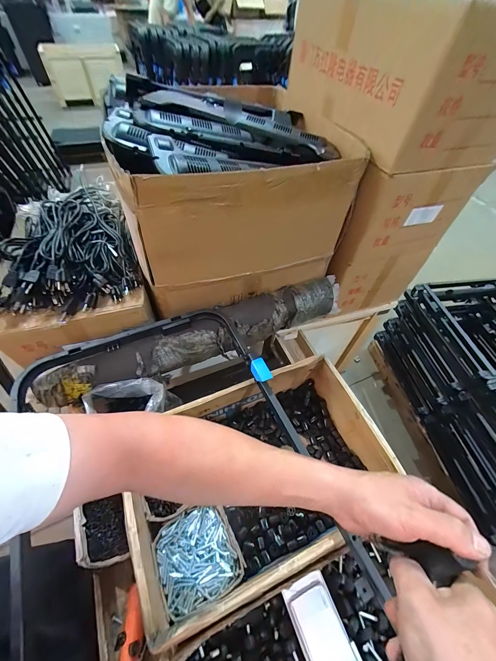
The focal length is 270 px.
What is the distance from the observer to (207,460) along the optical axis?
30.2 cm

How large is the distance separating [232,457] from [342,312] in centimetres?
83.5

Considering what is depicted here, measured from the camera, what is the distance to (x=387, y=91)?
555 millimetres

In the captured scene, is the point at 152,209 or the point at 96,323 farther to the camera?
the point at 96,323

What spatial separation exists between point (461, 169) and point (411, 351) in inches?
37.17

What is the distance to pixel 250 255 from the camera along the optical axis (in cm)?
70.0

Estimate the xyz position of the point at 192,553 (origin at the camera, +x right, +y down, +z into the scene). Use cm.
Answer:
(-11.0, 44.0, 54.3)

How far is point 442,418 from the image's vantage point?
1244 mm

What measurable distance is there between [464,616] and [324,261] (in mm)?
754

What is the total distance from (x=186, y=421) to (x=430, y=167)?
2.474 ft

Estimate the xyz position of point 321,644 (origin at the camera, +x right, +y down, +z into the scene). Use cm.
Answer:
(12.6, 54.0, 47.3)

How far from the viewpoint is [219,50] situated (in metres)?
1.905

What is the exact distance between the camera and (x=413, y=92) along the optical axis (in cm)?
51.9

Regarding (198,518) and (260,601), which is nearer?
(260,601)

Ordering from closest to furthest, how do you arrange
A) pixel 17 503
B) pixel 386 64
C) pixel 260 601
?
pixel 17 503, pixel 260 601, pixel 386 64

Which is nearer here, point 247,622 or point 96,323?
point 247,622

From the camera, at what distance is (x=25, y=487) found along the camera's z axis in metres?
0.209

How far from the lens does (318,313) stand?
862mm

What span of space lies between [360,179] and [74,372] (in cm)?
80.6

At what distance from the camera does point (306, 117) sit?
31.46 inches

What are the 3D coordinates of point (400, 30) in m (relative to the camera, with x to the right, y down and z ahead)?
(0.274, -0.540, 0.494)

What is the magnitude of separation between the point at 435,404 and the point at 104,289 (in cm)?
144.1

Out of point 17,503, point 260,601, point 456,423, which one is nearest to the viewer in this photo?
point 17,503
